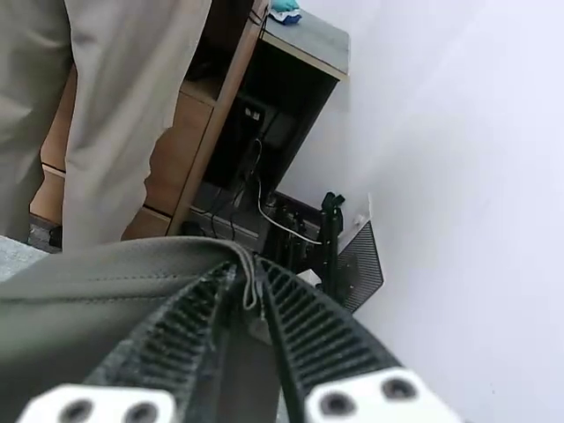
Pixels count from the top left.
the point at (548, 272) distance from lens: 23.0 in
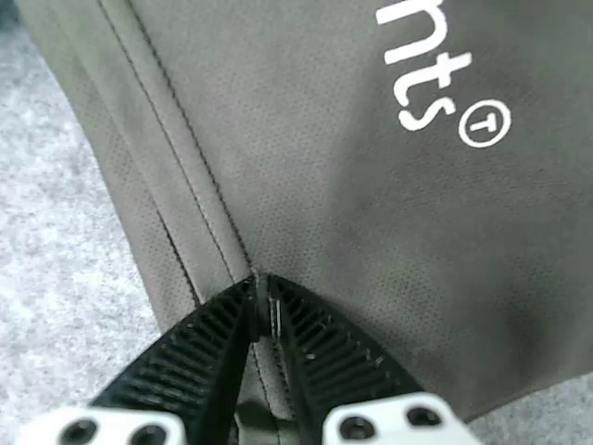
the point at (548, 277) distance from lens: 5.5 in
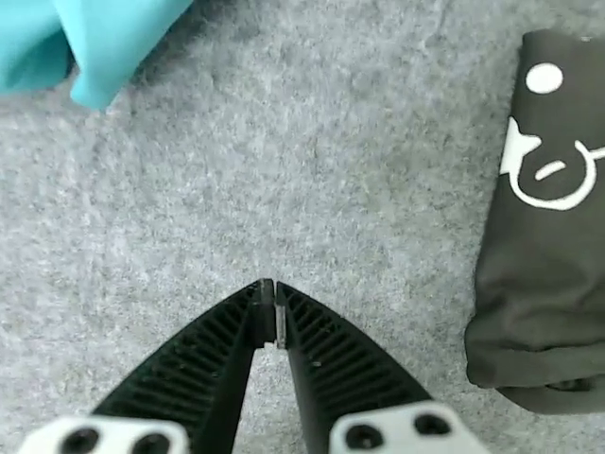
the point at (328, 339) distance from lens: 3.9 in
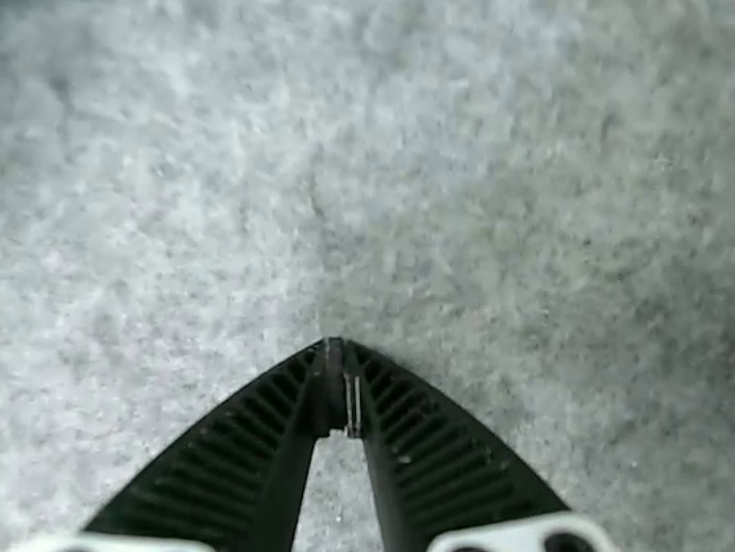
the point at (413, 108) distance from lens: 4.5 in
